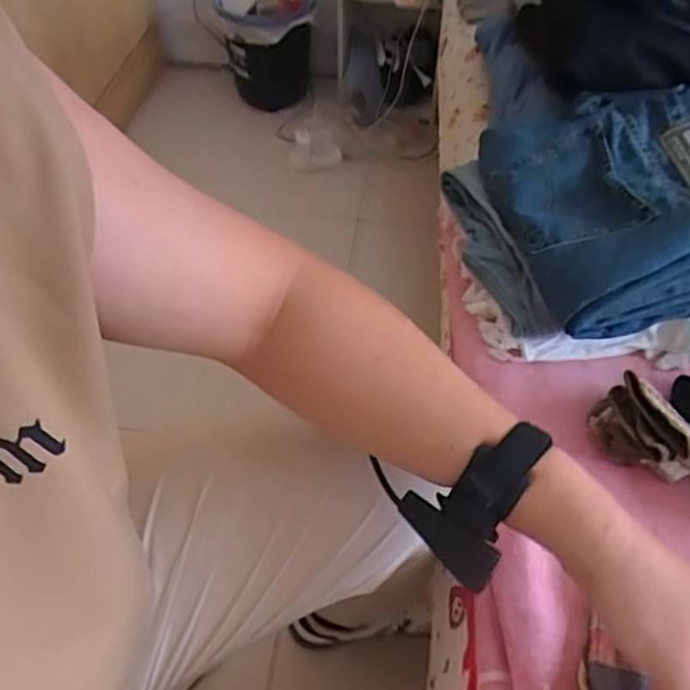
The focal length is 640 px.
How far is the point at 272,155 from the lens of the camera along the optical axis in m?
1.647

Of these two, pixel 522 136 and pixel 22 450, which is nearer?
pixel 22 450

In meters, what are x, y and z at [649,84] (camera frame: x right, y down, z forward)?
(0.353, -0.301, 0.721)

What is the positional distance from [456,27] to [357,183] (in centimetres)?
44.6

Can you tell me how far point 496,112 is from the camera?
843mm

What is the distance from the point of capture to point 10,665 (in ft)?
1.023

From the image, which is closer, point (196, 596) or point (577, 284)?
point (196, 596)

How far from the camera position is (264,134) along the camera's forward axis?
1.662 meters

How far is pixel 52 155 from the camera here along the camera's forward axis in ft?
0.821

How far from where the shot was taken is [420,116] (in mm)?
1558

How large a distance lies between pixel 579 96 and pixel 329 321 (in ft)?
1.736

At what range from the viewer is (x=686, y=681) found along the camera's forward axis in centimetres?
34.4

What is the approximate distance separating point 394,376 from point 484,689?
0.803ft

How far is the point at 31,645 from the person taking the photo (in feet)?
1.045

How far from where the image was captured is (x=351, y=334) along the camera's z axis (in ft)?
1.241

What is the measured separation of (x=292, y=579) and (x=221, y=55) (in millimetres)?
1537

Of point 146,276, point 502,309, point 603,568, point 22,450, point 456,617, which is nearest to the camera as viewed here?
point 22,450

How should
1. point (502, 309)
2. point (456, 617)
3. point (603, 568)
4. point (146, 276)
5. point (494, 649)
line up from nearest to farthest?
point (146, 276), point (603, 568), point (494, 649), point (456, 617), point (502, 309)

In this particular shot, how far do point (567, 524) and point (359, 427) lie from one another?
0.440 ft

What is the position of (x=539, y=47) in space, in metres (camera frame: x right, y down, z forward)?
(0.257, -0.392, 0.825)

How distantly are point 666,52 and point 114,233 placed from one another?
68.3cm

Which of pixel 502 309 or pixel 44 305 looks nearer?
pixel 44 305

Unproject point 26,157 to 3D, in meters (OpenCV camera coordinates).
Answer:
(-0.119, -0.070, 0.243)
